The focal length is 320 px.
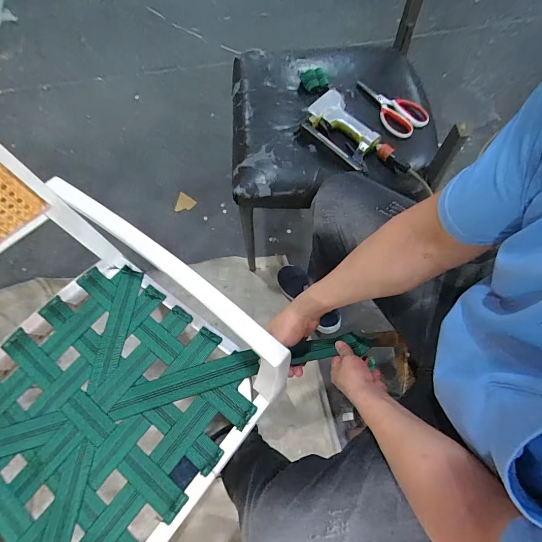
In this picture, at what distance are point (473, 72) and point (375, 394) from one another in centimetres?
148.7

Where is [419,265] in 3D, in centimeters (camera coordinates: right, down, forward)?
(20.1, -0.8, 43.9)

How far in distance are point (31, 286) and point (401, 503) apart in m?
1.161

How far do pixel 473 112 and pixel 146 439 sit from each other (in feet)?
5.339

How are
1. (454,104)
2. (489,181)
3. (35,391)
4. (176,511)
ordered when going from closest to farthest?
(489,181) < (176,511) < (35,391) < (454,104)

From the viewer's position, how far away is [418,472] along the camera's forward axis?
1.155ft

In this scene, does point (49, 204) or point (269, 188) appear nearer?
point (49, 204)

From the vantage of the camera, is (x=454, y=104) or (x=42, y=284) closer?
(x=42, y=284)

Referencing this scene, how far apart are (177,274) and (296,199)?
367 millimetres

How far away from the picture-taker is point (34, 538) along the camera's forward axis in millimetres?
508

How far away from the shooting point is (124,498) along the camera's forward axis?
52.0 centimetres

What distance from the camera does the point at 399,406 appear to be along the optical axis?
0.469 m

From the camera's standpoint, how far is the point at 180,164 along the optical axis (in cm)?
133.2

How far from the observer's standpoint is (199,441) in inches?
21.64

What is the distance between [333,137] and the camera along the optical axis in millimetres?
704

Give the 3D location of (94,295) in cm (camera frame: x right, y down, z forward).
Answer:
(-35.1, 4.8, 64.8)

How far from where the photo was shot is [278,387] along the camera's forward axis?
564mm

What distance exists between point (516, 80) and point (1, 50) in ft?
7.622

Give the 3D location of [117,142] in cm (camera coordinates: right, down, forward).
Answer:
(-67.1, -56.1, 142.4)

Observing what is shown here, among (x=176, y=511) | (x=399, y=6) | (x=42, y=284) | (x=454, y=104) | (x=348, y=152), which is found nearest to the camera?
(x=176, y=511)

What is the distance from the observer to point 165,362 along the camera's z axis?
1.962ft

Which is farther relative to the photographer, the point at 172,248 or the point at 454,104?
the point at 454,104

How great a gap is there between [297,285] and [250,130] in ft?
1.532
